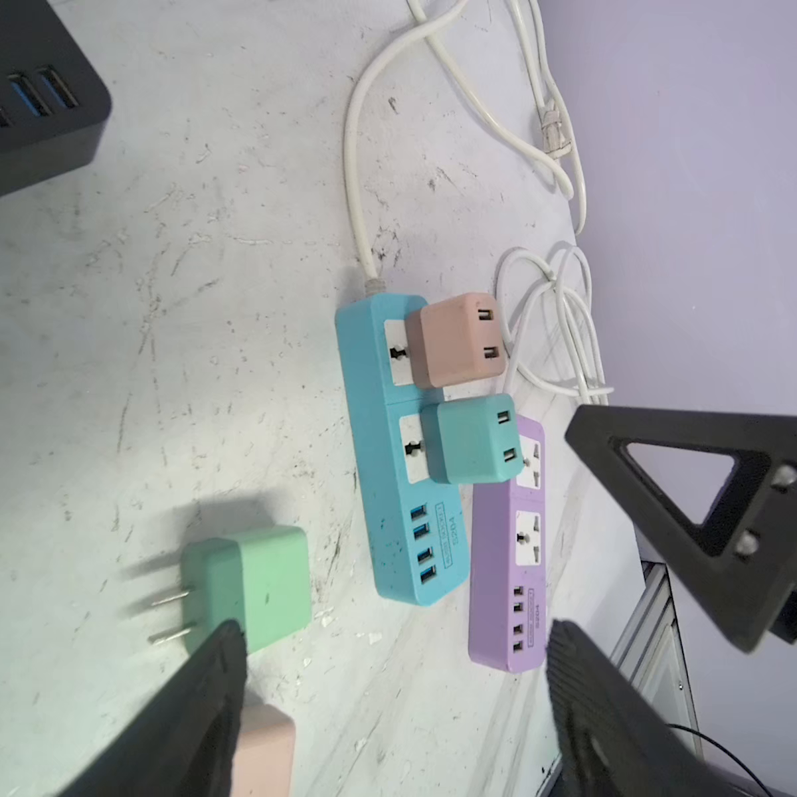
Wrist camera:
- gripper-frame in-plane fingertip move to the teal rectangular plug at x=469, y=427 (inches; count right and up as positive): (1.4, -1.2)
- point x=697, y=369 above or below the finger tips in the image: above
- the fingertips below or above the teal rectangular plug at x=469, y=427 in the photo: below
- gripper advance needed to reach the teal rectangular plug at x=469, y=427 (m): 0.137
